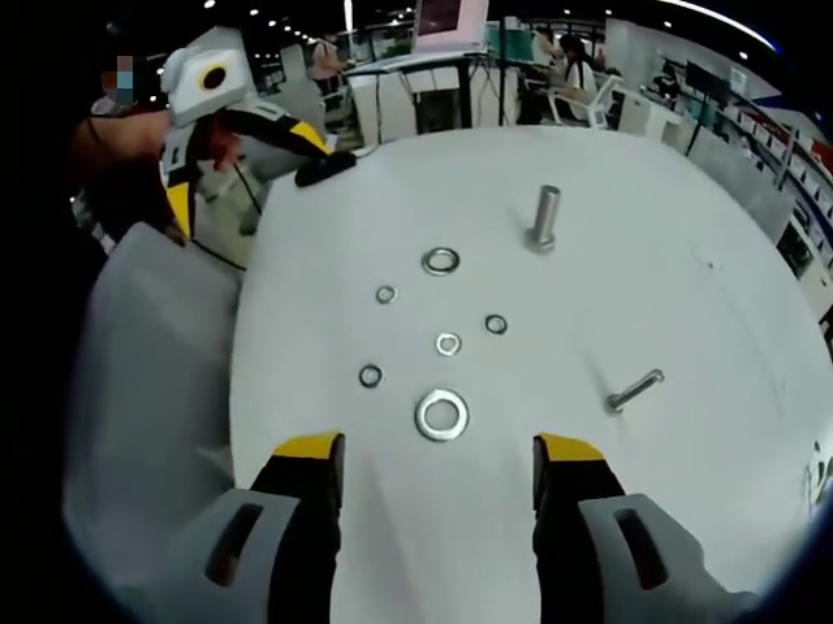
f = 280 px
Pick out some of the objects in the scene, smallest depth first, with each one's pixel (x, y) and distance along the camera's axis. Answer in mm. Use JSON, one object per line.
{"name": "silver metal bolt", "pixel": [616, 403], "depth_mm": 157}
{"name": "silver metal washer", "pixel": [434, 397], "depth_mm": 183}
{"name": "silver metal washer", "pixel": [371, 375], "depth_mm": 197}
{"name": "silver metal washer", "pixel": [448, 343], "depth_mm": 206}
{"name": "silver metal washer", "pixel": [493, 324], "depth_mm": 211}
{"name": "silver metal washer", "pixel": [385, 294], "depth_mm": 238}
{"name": "silver metal bolt", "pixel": [540, 238], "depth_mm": 239}
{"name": "silver metal washer", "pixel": [439, 260], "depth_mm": 255}

